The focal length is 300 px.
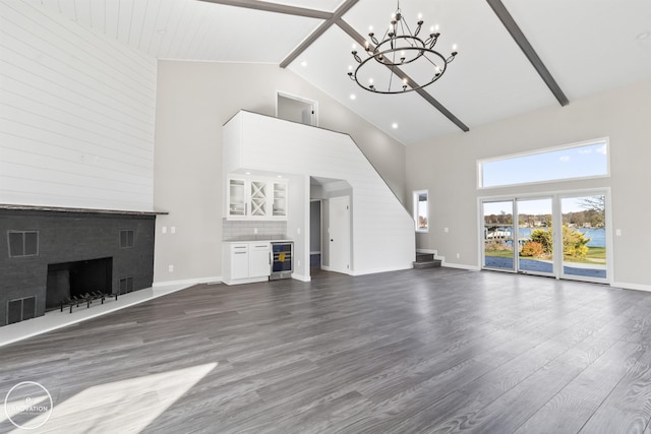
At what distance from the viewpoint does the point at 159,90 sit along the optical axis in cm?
596

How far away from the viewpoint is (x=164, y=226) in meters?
5.91

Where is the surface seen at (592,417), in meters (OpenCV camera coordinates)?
(1.68, 1.26, 1.87)

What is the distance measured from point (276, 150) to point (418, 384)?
5102 millimetres

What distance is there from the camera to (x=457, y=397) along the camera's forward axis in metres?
2.09

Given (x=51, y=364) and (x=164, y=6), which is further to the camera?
(x=164, y=6)

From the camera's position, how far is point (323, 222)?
8.58m

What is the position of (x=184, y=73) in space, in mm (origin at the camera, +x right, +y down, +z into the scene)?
(-2934, -2987, 6211)

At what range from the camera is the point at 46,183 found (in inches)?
162

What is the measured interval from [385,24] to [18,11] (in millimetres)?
5544

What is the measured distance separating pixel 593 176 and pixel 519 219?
169 cm

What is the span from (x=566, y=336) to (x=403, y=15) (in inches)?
220

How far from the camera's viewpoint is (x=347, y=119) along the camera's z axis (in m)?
8.82

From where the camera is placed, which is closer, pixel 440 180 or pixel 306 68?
pixel 306 68

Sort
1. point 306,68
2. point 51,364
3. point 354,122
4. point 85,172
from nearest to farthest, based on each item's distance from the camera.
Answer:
point 51,364, point 85,172, point 306,68, point 354,122

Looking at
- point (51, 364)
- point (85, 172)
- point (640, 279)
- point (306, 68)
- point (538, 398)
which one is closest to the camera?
point (538, 398)

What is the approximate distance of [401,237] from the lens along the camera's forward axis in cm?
830

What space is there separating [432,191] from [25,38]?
30.1 ft

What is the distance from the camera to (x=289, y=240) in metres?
6.82

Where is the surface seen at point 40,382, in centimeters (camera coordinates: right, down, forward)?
(-221, 128, 230)

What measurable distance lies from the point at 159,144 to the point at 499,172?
26.6ft

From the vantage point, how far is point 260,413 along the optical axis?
192 cm

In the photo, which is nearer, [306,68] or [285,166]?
[285,166]
